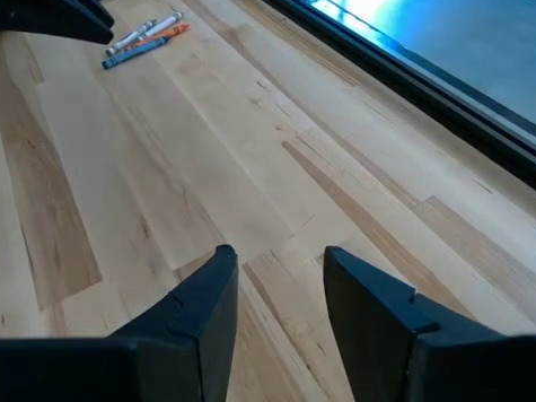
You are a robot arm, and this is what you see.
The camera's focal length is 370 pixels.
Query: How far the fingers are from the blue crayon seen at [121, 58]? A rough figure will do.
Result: It's 40 centimetres.
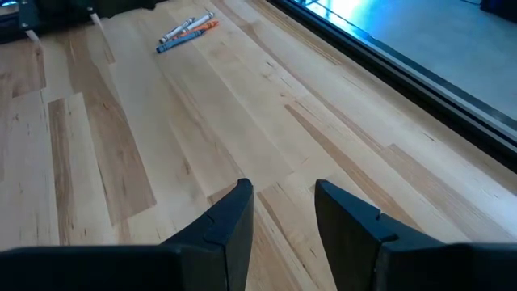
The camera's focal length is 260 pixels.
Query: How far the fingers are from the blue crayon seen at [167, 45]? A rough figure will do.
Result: It's 40 centimetres.
